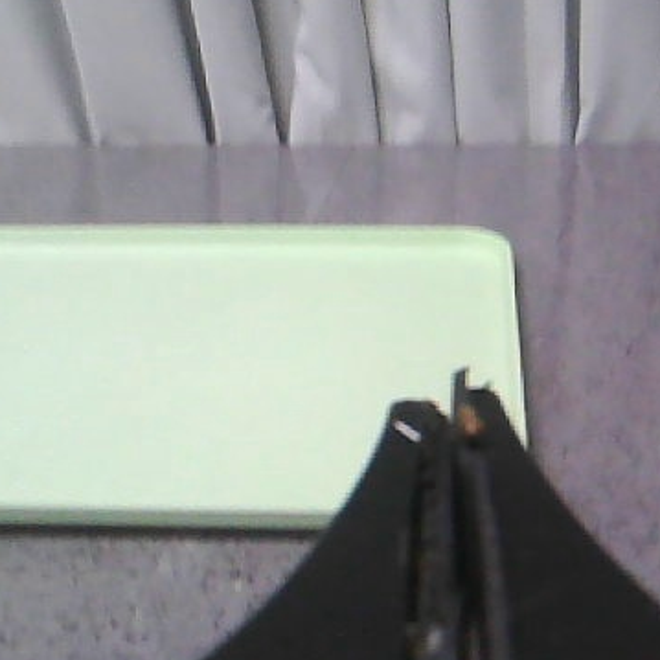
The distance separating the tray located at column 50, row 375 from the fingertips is 367 mm.
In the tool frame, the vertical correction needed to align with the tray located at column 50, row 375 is 151 mm down.
